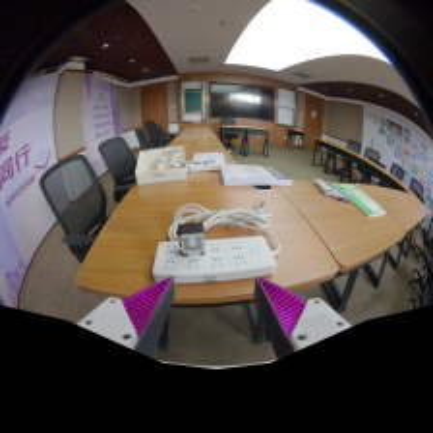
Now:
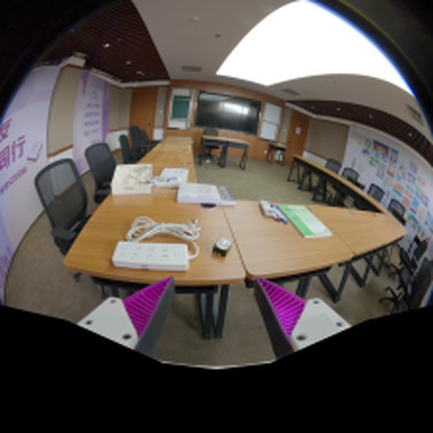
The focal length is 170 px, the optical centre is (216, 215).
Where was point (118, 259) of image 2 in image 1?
[164, 273]
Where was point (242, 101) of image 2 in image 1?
[255, 89]
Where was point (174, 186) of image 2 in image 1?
[214, 169]
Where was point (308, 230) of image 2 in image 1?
[369, 209]
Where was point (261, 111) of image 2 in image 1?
[276, 97]
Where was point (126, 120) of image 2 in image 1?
[138, 120]
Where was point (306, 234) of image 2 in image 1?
[369, 214]
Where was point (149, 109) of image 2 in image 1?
[161, 105]
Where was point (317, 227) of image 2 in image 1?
[373, 205]
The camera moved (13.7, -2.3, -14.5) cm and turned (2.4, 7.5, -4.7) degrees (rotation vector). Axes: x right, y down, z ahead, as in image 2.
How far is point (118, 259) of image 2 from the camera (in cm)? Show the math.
In image 1: (164, 273)
Lens distortion: too large to triangulate
Depth ≈ 39.1 cm
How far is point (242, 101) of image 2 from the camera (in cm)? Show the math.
In image 1: (255, 89)
Lens distortion: too large to triangulate
Depth ≈ 487.6 cm
